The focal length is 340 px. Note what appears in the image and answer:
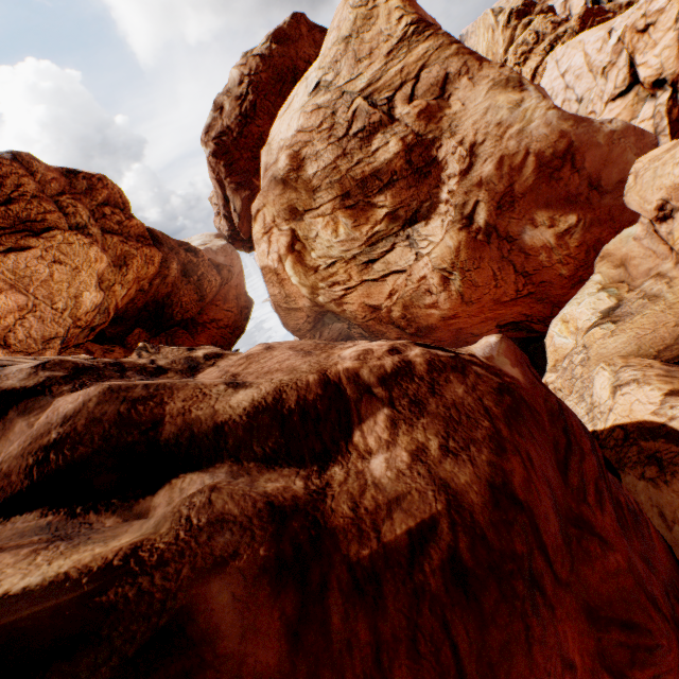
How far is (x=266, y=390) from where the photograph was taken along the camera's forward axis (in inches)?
217

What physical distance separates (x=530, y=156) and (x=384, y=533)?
899 inches

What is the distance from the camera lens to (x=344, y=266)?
24.6 metres

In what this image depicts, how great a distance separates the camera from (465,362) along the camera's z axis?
666cm

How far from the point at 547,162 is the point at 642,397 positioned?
1559 centimetres

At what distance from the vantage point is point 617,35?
3678cm

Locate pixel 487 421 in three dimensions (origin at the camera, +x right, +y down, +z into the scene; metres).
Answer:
(2.39, 1.33, 5.47)

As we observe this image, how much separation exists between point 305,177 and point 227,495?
2487 centimetres

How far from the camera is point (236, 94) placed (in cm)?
4275

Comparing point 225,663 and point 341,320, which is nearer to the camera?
point 225,663

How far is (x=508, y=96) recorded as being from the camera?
20609mm

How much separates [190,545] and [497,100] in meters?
26.5

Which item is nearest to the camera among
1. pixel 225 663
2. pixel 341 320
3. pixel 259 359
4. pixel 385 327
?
pixel 225 663

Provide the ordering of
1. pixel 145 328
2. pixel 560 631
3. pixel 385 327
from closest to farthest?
pixel 560 631 < pixel 385 327 < pixel 145 328

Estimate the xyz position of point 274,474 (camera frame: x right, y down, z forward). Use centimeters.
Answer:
(-89, 185, 464)

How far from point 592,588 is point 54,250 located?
98.7 feet

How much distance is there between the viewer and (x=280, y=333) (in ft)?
258

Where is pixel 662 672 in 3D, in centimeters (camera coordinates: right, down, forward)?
(479, 493, 503)

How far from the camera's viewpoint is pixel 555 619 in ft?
15.0

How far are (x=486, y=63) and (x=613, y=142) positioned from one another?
9729mm

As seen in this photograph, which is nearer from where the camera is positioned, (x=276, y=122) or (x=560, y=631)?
(x=560, y=631)

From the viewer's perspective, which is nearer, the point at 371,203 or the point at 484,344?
the point at 484,344

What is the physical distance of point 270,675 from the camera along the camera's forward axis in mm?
3027
